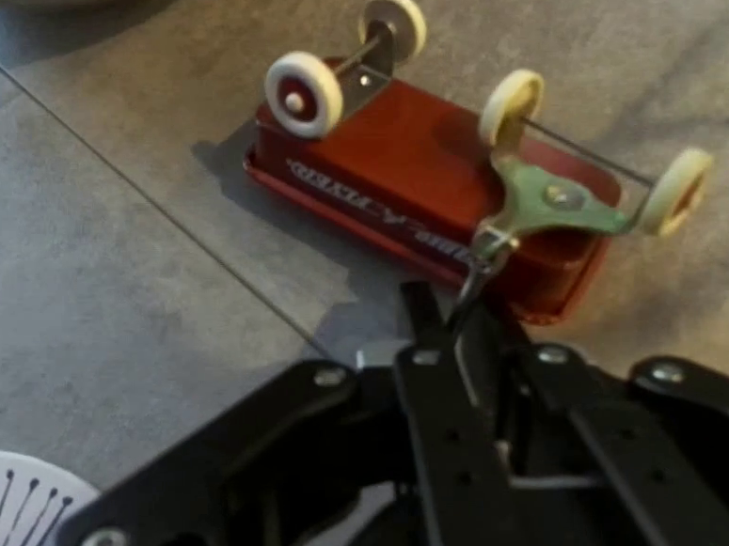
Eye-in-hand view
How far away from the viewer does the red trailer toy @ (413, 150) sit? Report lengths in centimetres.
17.6 cm or so.
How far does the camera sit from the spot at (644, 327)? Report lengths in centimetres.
Approximately 19.0 cm.
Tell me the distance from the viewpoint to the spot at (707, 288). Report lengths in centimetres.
The spot at (707, 288) sits about 19.4 cm away.
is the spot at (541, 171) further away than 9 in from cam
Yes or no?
No
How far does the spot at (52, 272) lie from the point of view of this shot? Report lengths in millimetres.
It's about 199 mm away.
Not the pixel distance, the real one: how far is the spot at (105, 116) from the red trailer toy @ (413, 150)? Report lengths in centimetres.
10.9 cm
